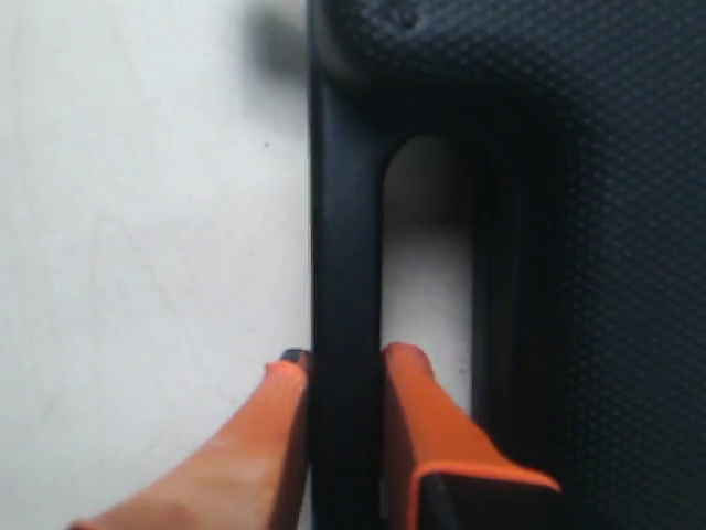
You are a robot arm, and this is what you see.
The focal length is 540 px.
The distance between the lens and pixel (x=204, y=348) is 14.4 cm.
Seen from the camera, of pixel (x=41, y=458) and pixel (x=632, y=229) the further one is pixel (x=41, y=458).
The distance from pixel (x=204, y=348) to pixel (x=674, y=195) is 11.3 cm.
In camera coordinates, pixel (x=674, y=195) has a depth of 9.9 cm.
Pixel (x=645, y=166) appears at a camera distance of 9.8 cm.
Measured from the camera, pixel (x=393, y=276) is 14.4 cm away.
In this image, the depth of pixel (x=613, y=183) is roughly 9.8 cm.
